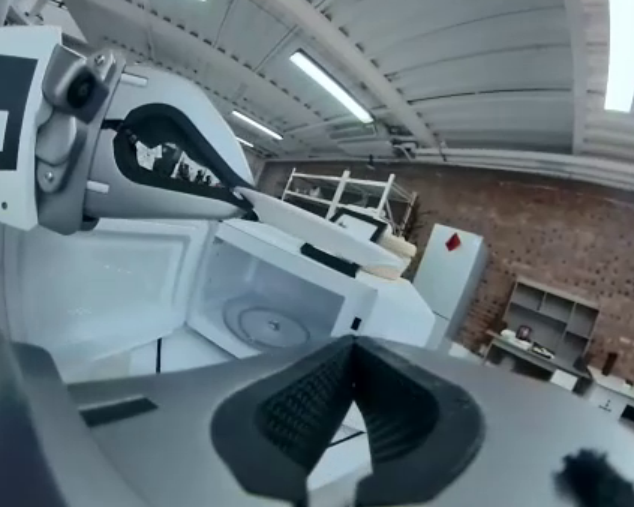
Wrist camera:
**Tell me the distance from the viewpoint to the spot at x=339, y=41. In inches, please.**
64.4 inches

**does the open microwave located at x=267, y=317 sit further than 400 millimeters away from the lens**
yes

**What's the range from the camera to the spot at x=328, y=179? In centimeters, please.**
370.3 centimeters

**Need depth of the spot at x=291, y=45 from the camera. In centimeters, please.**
202.2 centimeters

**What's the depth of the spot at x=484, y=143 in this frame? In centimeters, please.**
220.1 centimeters

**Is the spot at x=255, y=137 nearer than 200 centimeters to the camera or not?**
no

